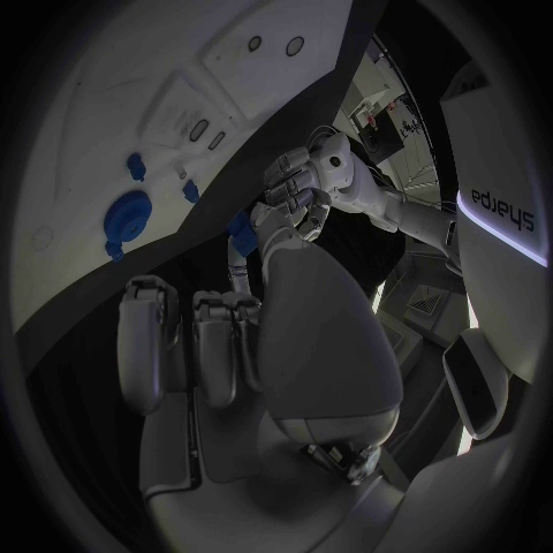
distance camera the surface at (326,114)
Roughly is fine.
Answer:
12 in.
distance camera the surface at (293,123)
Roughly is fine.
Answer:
10 in.
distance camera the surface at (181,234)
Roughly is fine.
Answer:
13 in.
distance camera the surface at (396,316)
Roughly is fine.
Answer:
92 in.
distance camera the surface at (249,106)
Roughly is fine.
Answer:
5 in.
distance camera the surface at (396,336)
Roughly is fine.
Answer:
81 in.
